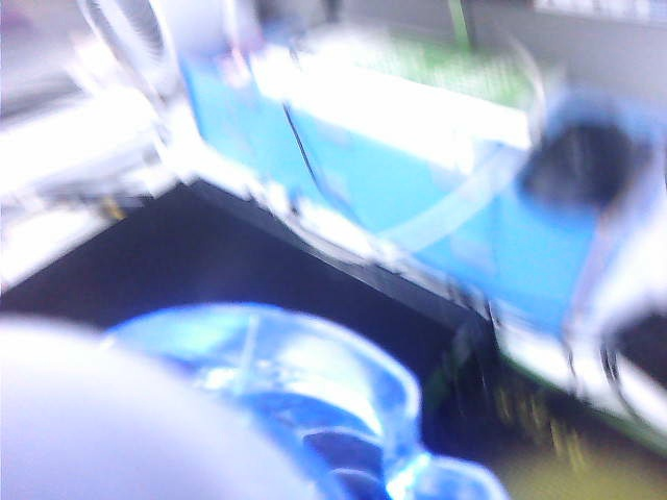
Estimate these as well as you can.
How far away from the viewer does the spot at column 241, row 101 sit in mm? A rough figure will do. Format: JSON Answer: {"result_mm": 520}
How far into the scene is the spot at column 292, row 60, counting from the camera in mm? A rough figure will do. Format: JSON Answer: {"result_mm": 512}
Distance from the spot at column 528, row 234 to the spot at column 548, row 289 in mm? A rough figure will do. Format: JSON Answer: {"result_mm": 47}
